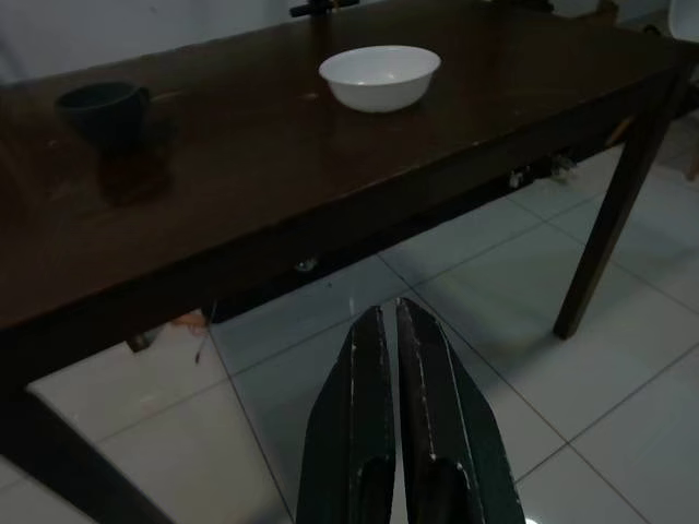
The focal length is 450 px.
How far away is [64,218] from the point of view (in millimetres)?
429

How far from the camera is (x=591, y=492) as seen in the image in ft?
2.872

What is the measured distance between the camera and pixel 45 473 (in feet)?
1.549

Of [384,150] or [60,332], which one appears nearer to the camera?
[60,332]

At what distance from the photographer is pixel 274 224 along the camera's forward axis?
1.295 feet

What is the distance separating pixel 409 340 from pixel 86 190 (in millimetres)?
490

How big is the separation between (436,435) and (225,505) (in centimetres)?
99.9

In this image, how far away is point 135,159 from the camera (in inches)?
20.10

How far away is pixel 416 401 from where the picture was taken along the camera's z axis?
0.073m

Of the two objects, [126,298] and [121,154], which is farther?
[121,154]

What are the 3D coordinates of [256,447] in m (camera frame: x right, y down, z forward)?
(-0.223, 0.403, 1.008)

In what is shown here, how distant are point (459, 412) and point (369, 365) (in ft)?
0.062

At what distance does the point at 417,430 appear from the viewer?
6.9 centimetres

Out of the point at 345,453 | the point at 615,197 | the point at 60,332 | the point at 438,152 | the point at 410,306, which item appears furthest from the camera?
the point at 615,197

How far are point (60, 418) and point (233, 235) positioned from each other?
0.289 metres

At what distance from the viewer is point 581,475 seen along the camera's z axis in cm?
90.7

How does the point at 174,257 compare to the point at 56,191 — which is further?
the point at 56,191

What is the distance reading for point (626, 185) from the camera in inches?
32.47

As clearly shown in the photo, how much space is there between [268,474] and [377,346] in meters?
0.985

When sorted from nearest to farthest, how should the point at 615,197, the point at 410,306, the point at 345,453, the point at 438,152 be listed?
the point at 345,453 < the point at 410,306 < the point at 438,152 < the point at 615,197

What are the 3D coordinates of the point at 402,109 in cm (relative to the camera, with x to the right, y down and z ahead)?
(5.7, -19.2, 54.7)

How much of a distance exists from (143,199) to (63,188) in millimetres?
109

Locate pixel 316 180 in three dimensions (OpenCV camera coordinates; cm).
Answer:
(-3.9, -8.5, 44.1)
